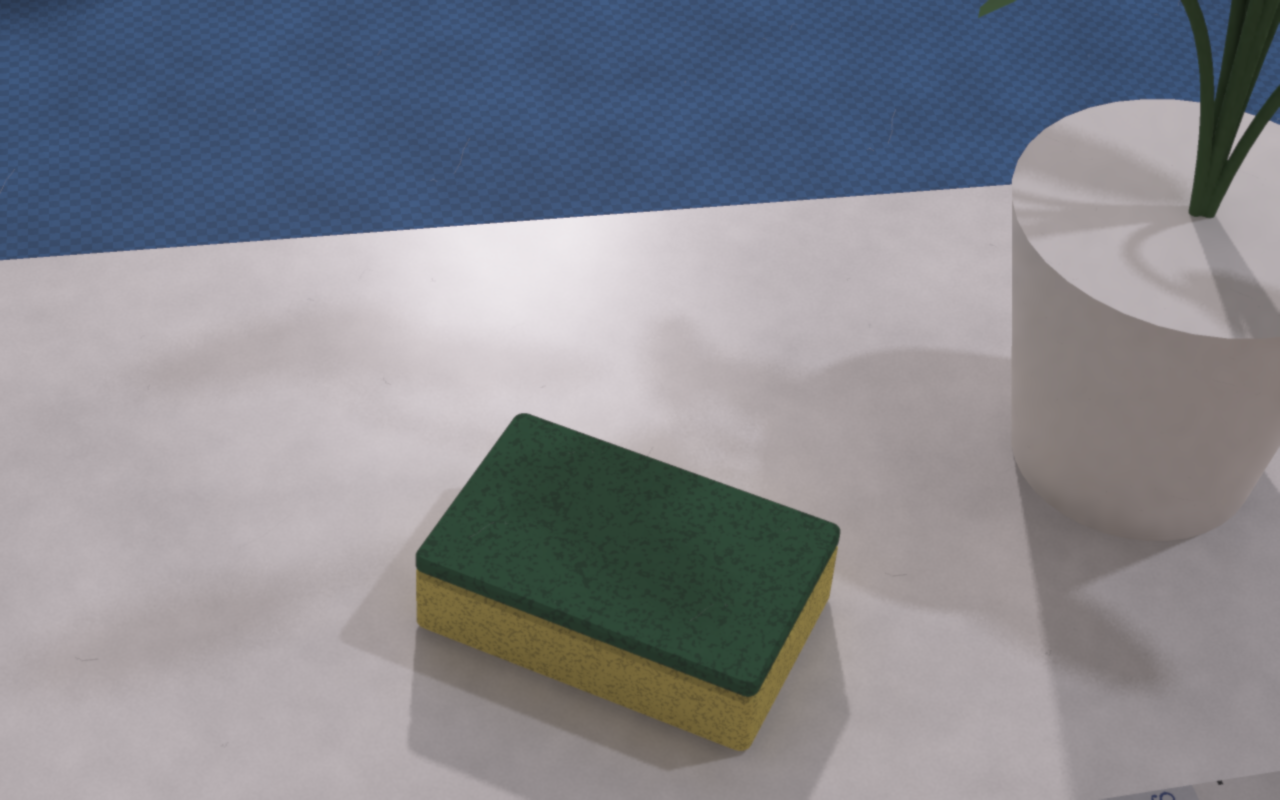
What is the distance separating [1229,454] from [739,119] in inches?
50.96

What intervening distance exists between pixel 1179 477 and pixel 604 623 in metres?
0.183

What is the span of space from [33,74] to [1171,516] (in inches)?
56.67

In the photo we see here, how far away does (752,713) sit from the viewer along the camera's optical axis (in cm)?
63.6

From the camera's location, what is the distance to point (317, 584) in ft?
2.248

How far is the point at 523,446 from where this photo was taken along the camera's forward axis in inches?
27.09

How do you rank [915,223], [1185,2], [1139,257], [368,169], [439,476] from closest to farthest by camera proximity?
[1185,2]
[1139,257]
[439,476]
[915,223]
[368,169]

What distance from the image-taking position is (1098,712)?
66.7 centimetres

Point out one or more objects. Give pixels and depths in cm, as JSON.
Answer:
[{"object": "sponge", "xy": [627, 578], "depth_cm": 65.2}]

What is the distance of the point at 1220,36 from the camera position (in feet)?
6.827

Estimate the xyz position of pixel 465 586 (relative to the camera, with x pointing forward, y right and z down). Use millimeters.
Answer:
(652, -49, 53)

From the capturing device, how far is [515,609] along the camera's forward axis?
2.134 ft

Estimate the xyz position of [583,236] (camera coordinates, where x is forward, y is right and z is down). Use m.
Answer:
(0.810, -0.020, -0.058)

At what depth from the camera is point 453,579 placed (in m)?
0.652

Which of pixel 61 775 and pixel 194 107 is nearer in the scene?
pixel 61 775

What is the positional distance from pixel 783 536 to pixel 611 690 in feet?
0.220

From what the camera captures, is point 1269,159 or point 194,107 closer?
point 1269,159

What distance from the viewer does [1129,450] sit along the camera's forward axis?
0.684 metres
